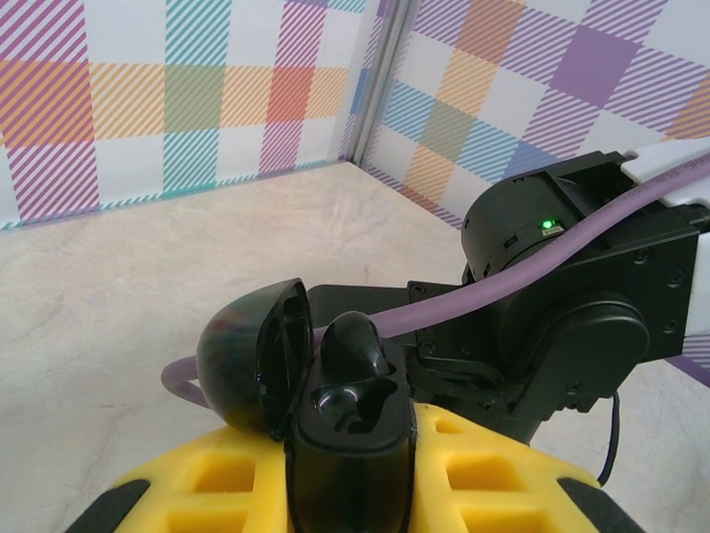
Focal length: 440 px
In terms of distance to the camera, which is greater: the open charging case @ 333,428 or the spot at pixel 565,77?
The spot at pixel 565,77

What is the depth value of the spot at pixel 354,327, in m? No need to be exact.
Approximately 0.08 m

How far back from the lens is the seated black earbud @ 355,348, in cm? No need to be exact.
Approximately 8 cm

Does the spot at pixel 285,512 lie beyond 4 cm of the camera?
Yes

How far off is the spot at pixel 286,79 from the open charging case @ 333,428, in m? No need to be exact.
Approximately 0.70 m

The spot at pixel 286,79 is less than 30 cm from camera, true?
No

